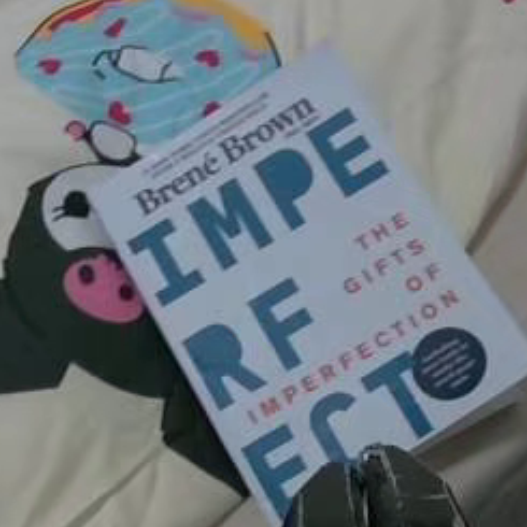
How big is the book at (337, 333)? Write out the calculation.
Real span ~ 19.4 cm
Opposite edges: (202, 121), (410, 448)
Span in pixels = sqrt((410 - 202)**2 + (448 - 121)**2) = 388 px
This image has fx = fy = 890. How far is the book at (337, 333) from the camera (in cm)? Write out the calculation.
Distance = focal length * real span / span in pixels = 890 * 19.4 / 388 = 44.5 cm
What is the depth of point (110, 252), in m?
0.439
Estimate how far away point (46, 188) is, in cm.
44.2
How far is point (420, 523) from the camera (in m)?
0.084
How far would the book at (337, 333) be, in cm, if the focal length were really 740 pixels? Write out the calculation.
Distance = focal length * real span / span in pixels = 740 * 19.4 / 388 = 37.0 cm
